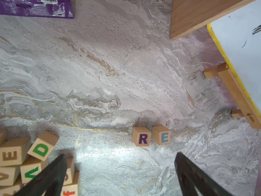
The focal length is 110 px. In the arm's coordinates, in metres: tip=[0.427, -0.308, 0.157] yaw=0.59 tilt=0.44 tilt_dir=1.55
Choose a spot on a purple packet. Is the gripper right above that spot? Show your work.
Purple packet: at (21, 7)
Spot straight below the gripper: (103, 114)
Offset right in the picture ≈ -0.124 m
Offset up in the picture ≈ 0.169 m
Picture right, in the arm's axes = (cos(yaw), sin(yaw)) = (cos(0.59), sin(0.59)) = (0.831, 0.556)
Picture up, in the arm's axes = (-sin(yaw), cos(yaw)) = (-0.556, 0.831)
Move = offset right · picture right + offset up · picture up = -0.124 · (0.831, 0.556) + 0.169 · (-0.556, 0.831) = (-0.197, 0.071) m
Target = tip + move = (0.427, -0.308) + (-0.197, 0.071) = (0.230, -0.237) m
Length of the move = √((-0.197)² + 0.071²) = 0.209 m
Lined up (within 0.02 m)? 0.209 ≥ 0.02, so no
